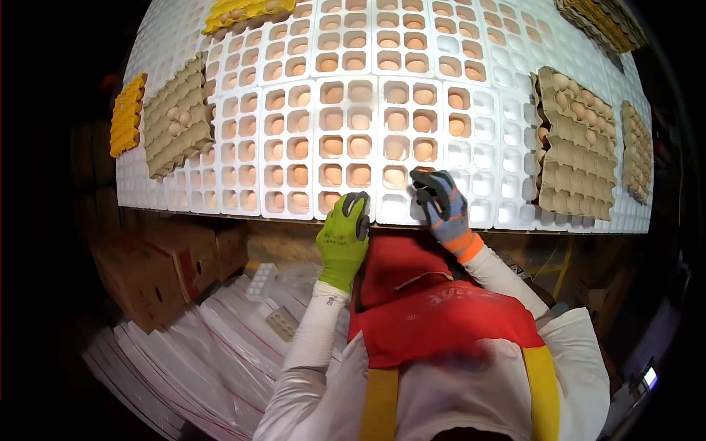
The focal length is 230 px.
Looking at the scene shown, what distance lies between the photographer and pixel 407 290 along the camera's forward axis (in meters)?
0.383

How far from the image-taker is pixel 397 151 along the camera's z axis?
0.452m

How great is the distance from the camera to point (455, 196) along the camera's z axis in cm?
30.9

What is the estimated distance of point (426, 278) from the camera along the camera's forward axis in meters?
0.390

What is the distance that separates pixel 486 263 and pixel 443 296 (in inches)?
4.50

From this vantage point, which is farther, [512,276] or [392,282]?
[392,282]

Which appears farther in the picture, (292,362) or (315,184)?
(315,184)

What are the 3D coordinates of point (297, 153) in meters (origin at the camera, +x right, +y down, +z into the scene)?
(-0.123, -0.132, 0.469)

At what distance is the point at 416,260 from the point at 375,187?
197mm

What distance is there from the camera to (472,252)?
1.097ft

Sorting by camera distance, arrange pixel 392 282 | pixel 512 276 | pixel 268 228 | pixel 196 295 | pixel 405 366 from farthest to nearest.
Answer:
pixel 268 228 > pixel 196 295 > pixel 392 282 > pixel 512 276 > pixel 405 366

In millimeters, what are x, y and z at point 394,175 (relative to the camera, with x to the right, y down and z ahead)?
(80, -78, 446)

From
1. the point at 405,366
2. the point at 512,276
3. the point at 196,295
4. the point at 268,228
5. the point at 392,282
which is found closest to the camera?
the point at 405,366

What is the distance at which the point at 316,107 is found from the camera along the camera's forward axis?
1.350 feet

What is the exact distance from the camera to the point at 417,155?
446 mm

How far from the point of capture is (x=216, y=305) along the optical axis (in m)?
1.213

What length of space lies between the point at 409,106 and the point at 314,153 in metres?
0.207

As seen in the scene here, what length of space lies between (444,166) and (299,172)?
0.985 feet

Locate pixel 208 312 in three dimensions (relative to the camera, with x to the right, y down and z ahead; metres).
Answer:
(-0.922, 0.627, 1.107)

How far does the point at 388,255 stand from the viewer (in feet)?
1.835

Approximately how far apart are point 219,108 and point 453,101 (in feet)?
1.776

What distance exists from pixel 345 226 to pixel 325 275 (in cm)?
9.5

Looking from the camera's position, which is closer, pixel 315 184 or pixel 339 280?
pixel 339 280
